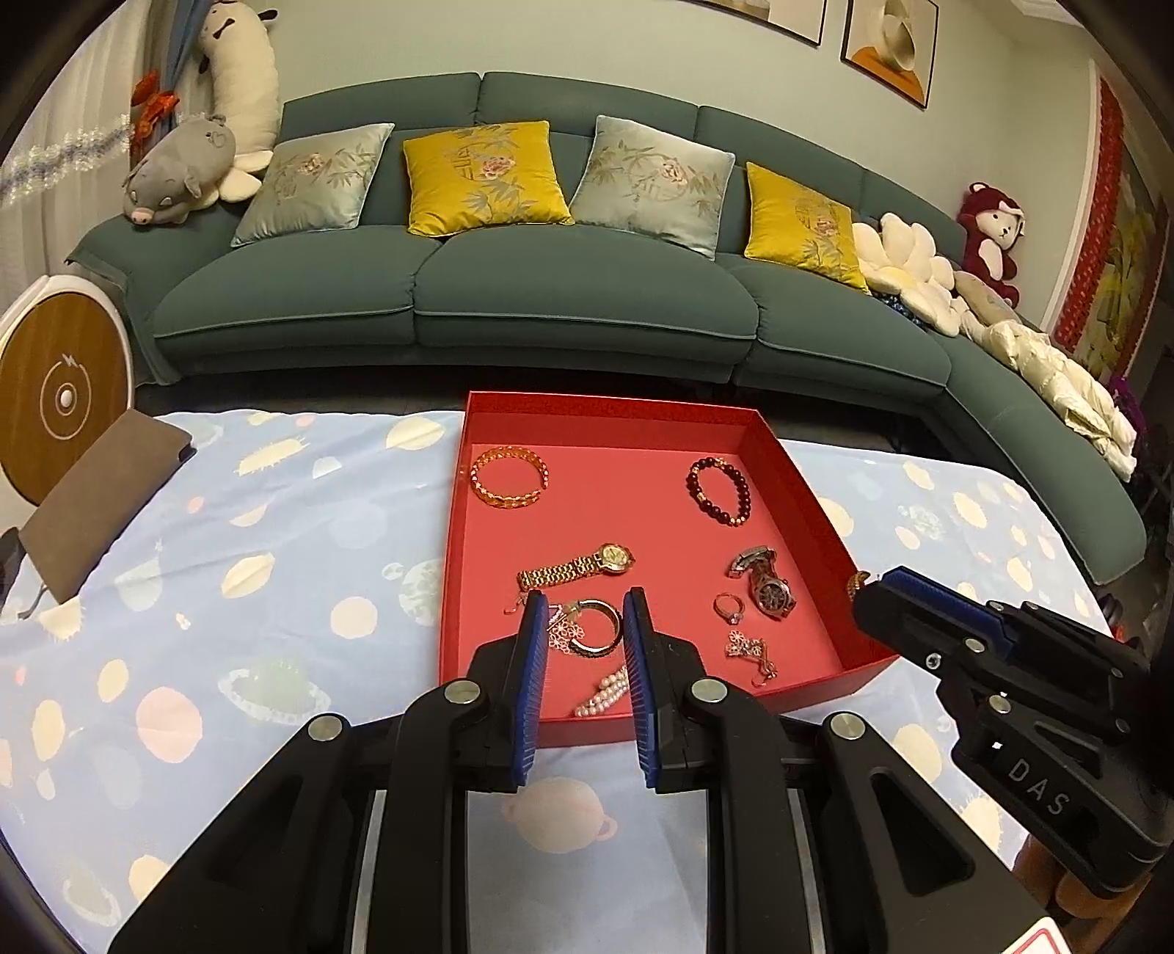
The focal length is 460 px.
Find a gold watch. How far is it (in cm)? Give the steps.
Location: (613, 558)
Opposite edges: (518, 591), (630, 551)
Apparent span = sqrt((630 - 518)**2 + (591 - 551)**2) = 119 px
Real span ~ 7.5 cm
Distance = focal length * real span / apparent span = 460 * 7.5 / 119 = 29.0 cm
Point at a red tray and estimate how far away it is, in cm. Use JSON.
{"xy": [617, 459], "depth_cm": 36.5}
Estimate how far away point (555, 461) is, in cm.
35.2
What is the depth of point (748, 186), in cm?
112.5
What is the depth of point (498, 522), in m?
0.30
